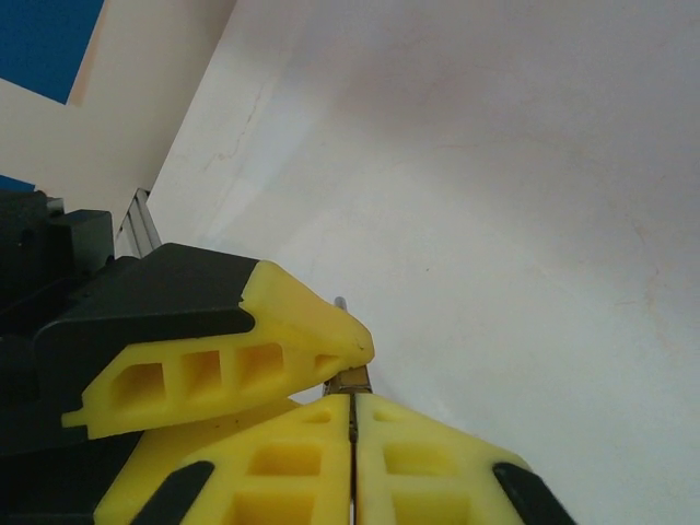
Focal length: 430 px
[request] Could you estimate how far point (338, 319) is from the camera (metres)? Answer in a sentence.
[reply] It's about 0.109 m away.
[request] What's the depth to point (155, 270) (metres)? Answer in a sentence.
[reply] That's 0.105 m.
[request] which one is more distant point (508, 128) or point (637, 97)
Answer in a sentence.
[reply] Point (508, 128) is the farther one.
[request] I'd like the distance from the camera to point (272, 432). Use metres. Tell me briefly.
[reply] 0.073 m from the camera.
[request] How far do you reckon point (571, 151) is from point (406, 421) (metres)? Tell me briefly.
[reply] roughly 0.164 m
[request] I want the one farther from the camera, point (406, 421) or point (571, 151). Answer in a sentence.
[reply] Point (571, 151) is the more distant one.
